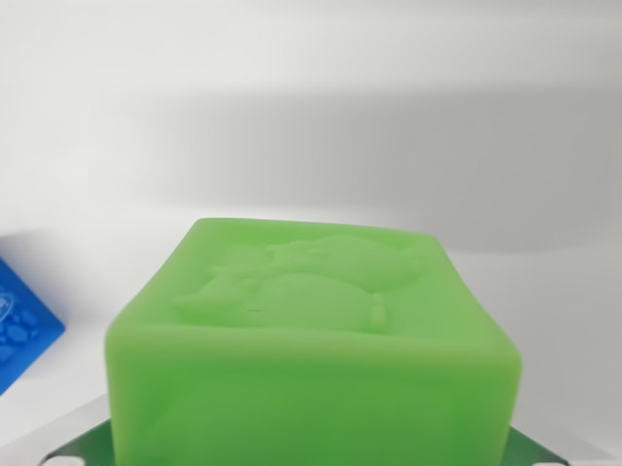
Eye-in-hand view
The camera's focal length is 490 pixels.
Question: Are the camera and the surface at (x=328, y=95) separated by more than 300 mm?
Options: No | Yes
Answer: No

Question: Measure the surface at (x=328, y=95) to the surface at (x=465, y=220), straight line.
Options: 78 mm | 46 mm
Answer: 78 mm

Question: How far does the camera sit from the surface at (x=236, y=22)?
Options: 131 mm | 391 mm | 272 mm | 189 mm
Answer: 189 mm

